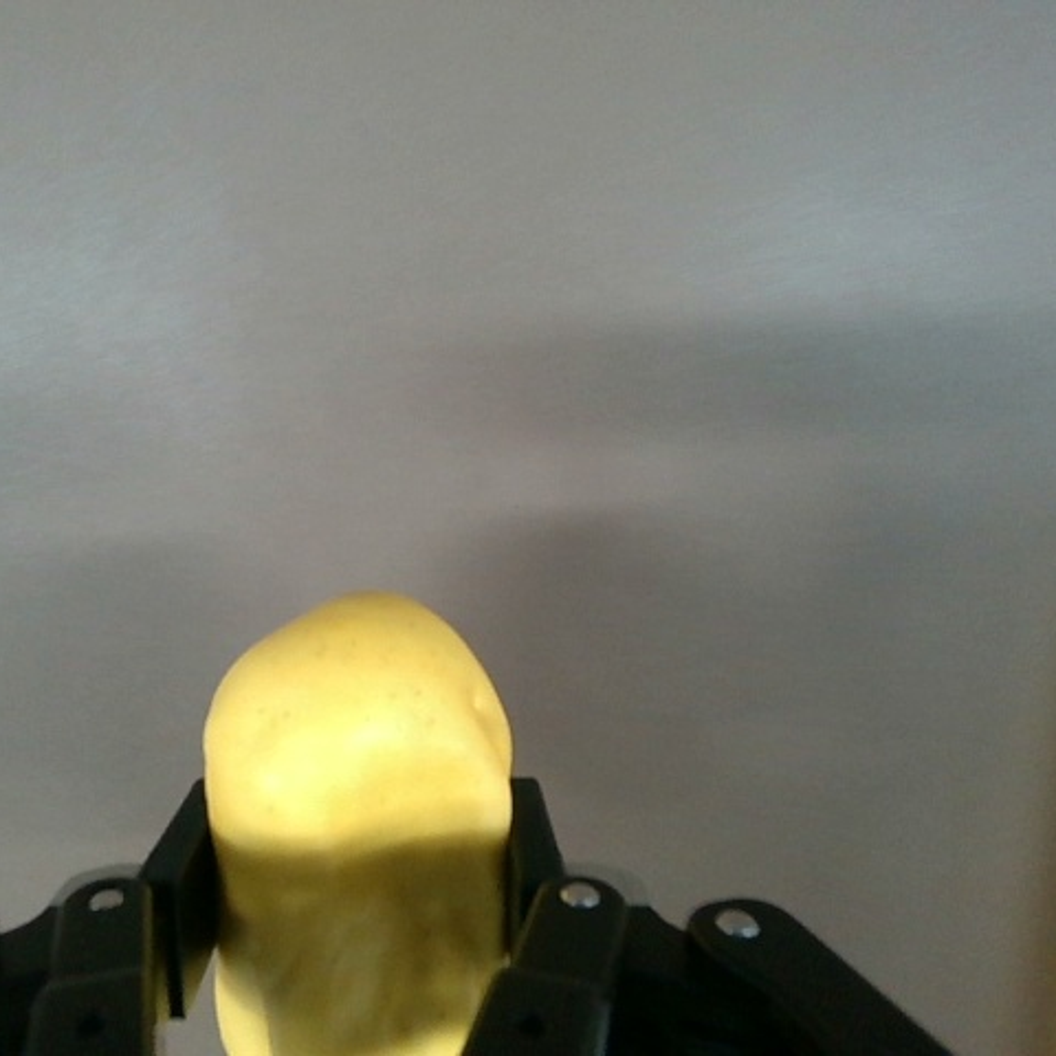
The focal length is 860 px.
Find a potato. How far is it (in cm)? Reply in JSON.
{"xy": [357, 735], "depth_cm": 12.6}
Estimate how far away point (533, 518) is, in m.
0.249
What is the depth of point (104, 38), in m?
0.223
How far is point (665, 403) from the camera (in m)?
0.241
